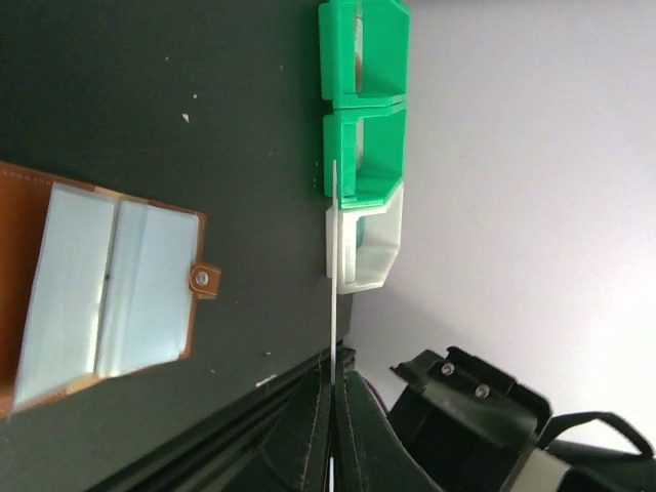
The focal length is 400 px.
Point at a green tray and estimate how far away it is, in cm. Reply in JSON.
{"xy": [367, 179], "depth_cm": 60.2}
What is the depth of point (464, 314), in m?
0.746
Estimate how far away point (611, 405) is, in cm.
67.6
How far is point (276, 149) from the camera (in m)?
0.388
